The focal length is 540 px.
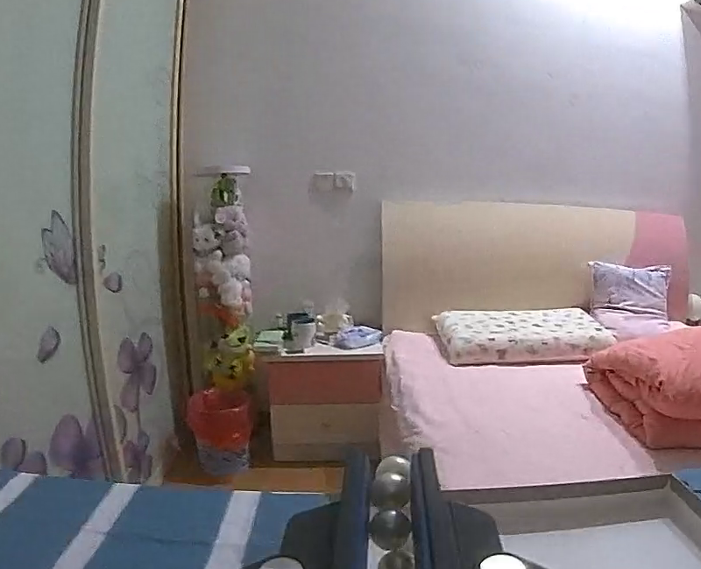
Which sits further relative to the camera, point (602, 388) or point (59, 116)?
point (602, 388)

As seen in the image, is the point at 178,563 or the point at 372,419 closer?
the point at 178,563

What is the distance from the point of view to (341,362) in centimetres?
200.3

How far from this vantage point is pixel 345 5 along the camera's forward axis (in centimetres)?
219.5

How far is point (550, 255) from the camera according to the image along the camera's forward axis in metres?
2.236

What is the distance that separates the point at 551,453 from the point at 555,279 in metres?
1.214

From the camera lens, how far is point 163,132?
2101 mm

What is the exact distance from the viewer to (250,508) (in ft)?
1.509

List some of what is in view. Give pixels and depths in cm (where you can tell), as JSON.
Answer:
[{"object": "white pearl bracelet", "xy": [397, 566]}, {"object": "pink bed", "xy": [524, 413], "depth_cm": 142.5}]

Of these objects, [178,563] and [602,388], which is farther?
[602,388]

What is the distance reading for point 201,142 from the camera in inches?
89.16

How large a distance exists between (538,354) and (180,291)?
4.970 ft

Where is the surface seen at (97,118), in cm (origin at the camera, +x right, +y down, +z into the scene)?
(-78.0, -52.2, 147.7)

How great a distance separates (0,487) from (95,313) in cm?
108.1

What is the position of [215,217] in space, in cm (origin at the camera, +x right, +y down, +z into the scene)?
(-53.6, -27.2, 209.4)

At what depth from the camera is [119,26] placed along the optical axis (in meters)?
1.560

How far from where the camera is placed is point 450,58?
2218 mm

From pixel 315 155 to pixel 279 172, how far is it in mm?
172
